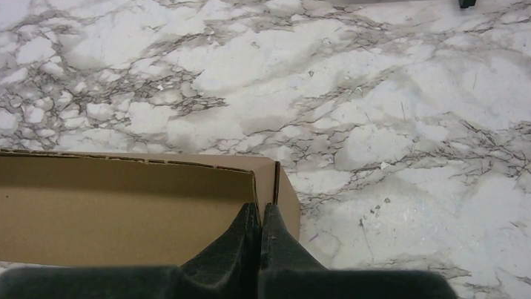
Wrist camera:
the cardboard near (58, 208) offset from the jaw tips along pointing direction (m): 0.020
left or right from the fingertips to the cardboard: left
